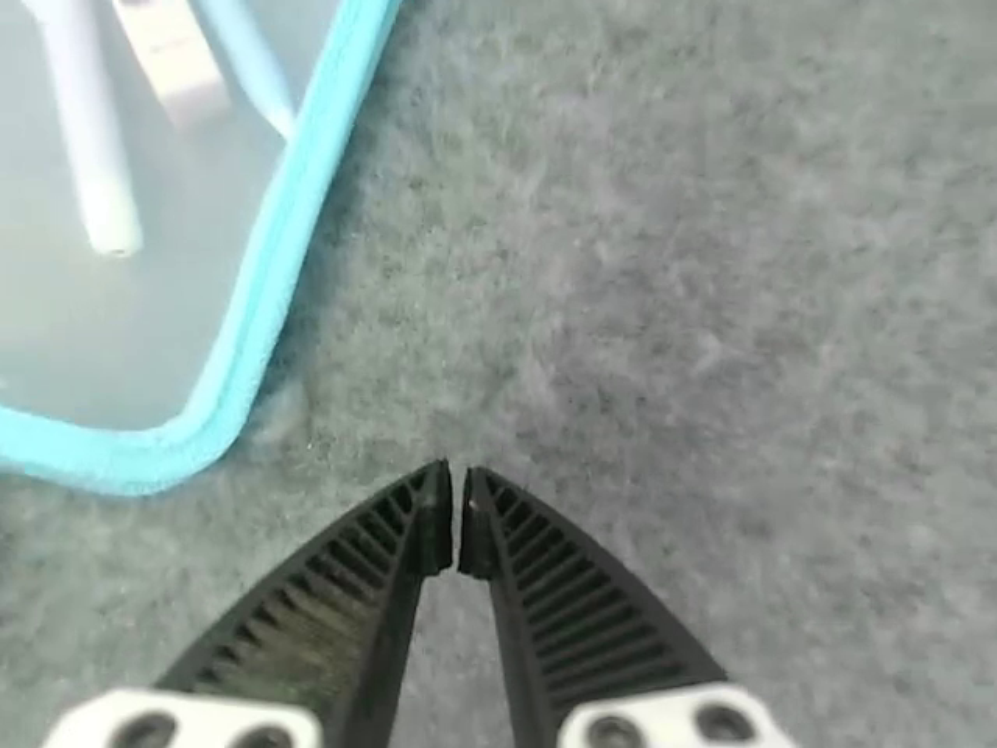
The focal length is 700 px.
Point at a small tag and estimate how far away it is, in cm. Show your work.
Location: (164, 35)
Edge pixels: (142, 68), (204, 37)
Span in the image = √((204 - 142)² + (68 - 37)²) = 69 px
Physical span ≈ 1.8 cm
Depth = focal length · physical span / span in the image = 700 · 1.8 / 69 = 18.3 cm
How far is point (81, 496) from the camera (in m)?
0.17
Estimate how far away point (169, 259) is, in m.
0.18
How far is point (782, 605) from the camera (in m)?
0.20
